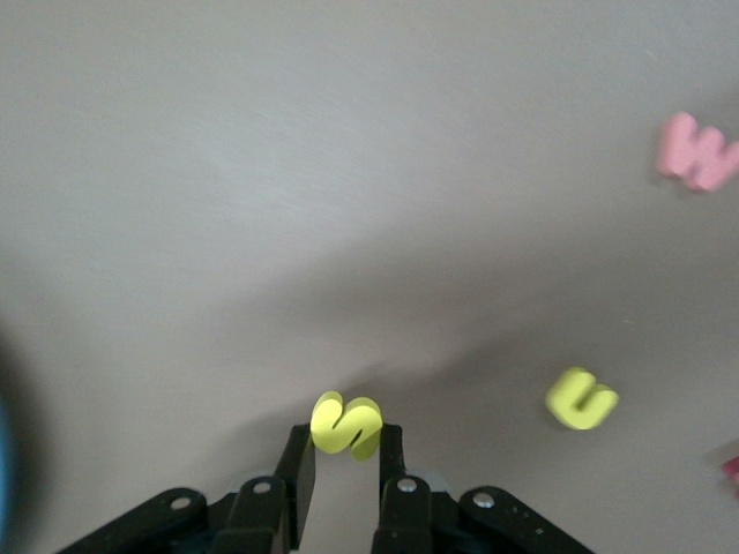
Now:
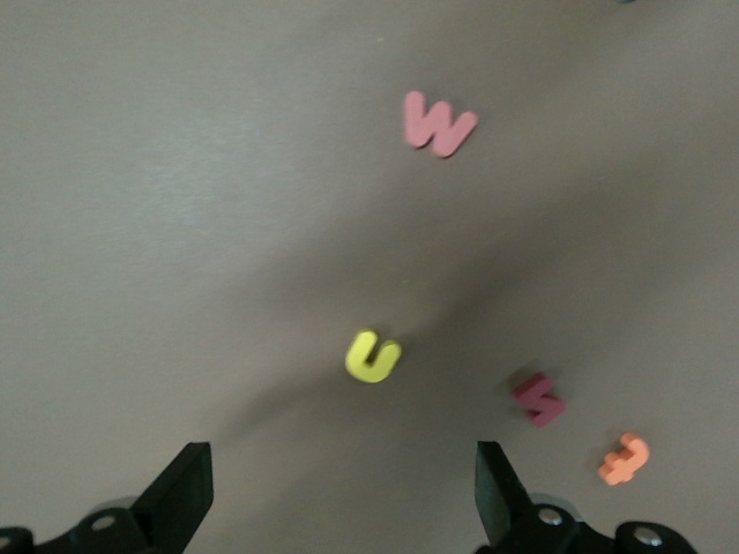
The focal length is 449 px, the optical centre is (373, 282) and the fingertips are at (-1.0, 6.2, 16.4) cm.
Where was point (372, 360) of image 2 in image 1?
[582, 404]
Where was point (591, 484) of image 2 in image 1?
out of view
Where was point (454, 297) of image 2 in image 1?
[681, 347]
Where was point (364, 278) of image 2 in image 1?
[585, 312]
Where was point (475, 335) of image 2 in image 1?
[697, 393]
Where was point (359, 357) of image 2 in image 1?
[568, 399]
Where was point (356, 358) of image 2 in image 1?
[564, 399]
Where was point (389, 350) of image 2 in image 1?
[603, 396]
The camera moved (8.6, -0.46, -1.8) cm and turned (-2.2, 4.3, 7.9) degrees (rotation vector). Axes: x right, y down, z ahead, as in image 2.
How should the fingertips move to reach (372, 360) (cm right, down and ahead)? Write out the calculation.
Same point in image 1: (582, 404)
Lens distortion: small
Corrected for the turn = (582, 404) rotated by (2.2, -4.3, -7.9) degrees = (554, 356)
Shift in x = 554 − 372 = 182 px
Pixels from centre = 554 − 373 = 181 px
Depth = (focal length × move right − pixels from centre × move ahead) / shift = (449 × 8.6 − 181 × (-1.8)) / 182 = (3861.4 − (-325.8)) / 182 = 4187.2 / 182 = 23.0 cm
Right of the camera = (x − centre x) × depth / focal length = (372 − 373) × 23.0 / 449 = -0.1 cm
Down from the camera = (y − centre y) × depth / focal length = (360 − 282) × 23.0 / 449 = 4.0 cm
Offset = (right, down, depth) − fingertips = (-0.1, 4.0, 23.0) − (-1.0, 6.2, 16.4) = (0.9, -2.2, 6.6) cm
Between the fingers? no
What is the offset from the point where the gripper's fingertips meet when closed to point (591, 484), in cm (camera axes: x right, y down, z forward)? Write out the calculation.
Same point in image 1: out of view, so can't triangulate
Depth by eye ≈ 26.2 cm
Right of the camera ≈ 12.9 cm
Down from the camera ≈ 11.9 cm
Offset = (right, down, depth) − fingertips = (12.9, 11.9, 26.2) − (-1.0, 6.2, 16.4) = (13.9, 5.7, 9.8) cm
Between the fingers? no
